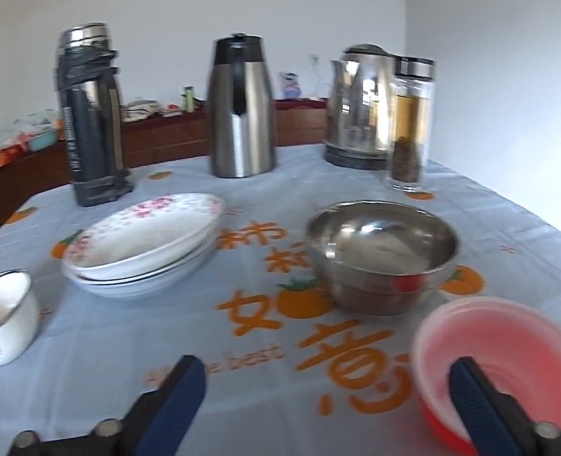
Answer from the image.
> Give the depth of the point at <108, 279> relative to the camera. I need it in cm. Roughly is fine. Number only.
25
> Which is at less depth: the point at <315, 179> or the point at <506, 128>?
point at <315, 179>
> Depth estimate for the point at <383, 446>, please. I need it in cm. Roughly is fine. Number only.
15
